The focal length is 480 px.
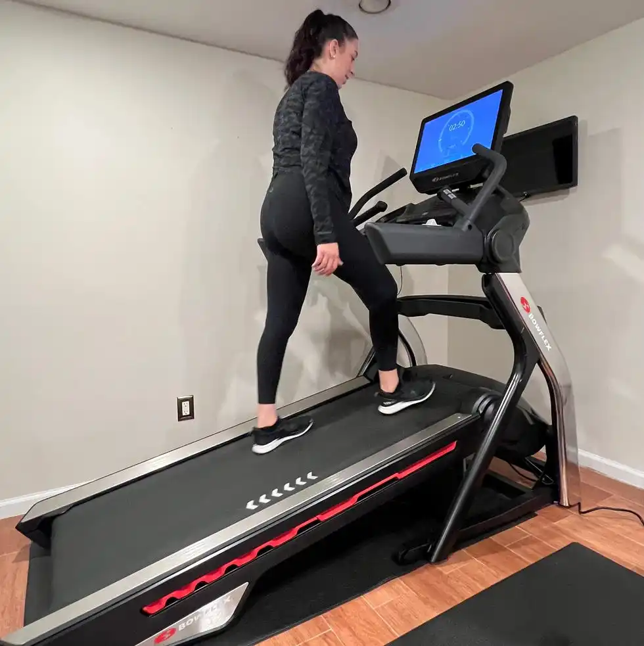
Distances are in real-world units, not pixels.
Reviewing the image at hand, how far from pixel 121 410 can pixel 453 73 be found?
7.93 feet

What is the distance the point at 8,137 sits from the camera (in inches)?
76.9

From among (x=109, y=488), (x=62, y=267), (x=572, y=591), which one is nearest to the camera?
(x=572, y=591)

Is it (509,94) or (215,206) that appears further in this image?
(215,206)

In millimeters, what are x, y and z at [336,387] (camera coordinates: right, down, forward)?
(69, 301, 2258)

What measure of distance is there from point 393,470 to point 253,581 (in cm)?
53

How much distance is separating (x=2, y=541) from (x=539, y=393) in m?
2.54

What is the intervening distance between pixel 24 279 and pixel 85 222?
13.5 inches

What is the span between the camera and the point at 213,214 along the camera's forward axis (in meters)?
2.34

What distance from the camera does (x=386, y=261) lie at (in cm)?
142

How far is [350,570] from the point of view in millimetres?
1603

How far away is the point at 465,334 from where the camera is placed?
9.90 feet

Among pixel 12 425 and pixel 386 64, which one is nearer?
pixel 12 425

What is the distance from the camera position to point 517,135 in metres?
2.48

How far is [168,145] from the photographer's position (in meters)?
2.22

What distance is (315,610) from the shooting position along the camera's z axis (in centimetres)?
143

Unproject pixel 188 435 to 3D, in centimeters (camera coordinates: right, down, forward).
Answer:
(-66, 55, 238)

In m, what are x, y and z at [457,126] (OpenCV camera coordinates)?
(0.53, -0.76, 1.87)

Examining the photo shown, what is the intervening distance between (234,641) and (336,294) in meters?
1.76

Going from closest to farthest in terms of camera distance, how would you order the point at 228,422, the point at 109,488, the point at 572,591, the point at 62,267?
1. the point at 572,591
2. the point at 109,488
3. the point at 62,267
4. the point at 228,422

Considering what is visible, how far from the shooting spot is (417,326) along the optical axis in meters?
3.05

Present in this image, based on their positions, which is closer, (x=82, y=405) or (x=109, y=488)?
(x=109, y=488)

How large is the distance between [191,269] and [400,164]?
1401mm
